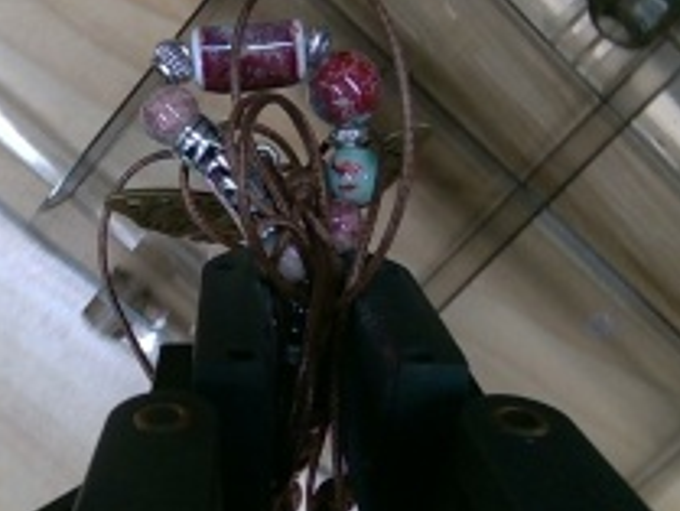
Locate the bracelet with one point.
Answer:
(287, 138)

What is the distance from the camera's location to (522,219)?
0.519ft

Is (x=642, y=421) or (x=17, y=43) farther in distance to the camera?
(x=642, y=421)

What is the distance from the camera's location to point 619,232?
16.1 centimetres

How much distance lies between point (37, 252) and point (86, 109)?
0.03 metres

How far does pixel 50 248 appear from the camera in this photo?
148mm

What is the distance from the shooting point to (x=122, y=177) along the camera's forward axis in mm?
146

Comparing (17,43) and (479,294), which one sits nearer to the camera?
(17,43)

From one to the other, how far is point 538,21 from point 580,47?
1.0 centimetres

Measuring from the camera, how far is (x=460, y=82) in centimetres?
15.0

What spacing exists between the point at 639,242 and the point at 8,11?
0.464 ft

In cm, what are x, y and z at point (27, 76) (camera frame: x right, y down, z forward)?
(-6.5, -3.7, 14.0)

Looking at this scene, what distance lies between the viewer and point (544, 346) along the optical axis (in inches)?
6.51

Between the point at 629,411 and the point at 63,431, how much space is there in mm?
131

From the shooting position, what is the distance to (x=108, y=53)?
5.56 inches

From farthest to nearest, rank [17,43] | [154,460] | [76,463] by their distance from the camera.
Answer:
[76,463], [17,43], [154,460]

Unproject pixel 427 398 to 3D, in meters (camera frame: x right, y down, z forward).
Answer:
(0.009, 0.016, 0.078)

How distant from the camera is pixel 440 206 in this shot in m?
0.16
